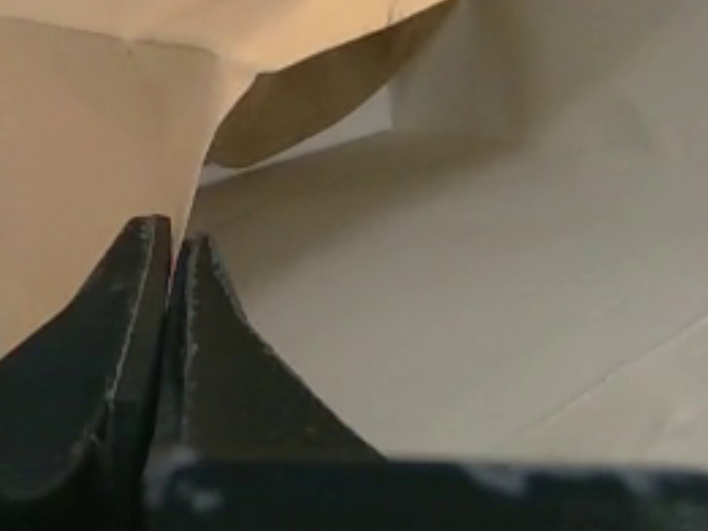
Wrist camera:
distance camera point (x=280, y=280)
Depth: 0.329 m.
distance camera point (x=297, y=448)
Depth: 0.078 m.
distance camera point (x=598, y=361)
Depth: 0.269 m.
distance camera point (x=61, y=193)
Depth: 0.190 m.
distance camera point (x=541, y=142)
Depth: 0.354 m.
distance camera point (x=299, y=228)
Depth: 0.354 m.
